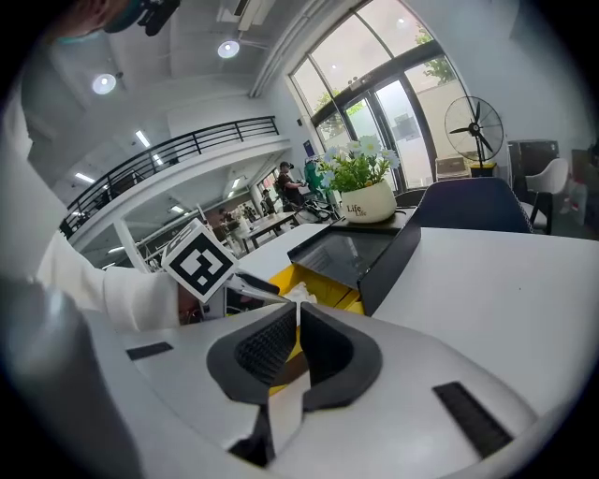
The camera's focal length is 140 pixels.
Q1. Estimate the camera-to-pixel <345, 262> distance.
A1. 0.7 feet

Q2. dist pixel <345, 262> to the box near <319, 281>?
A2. 0.3 feet

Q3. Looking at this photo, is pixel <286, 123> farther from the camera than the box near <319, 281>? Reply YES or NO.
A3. YES

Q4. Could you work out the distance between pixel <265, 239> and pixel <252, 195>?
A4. 8.3 feet

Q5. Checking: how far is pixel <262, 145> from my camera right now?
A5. 12.1 feet

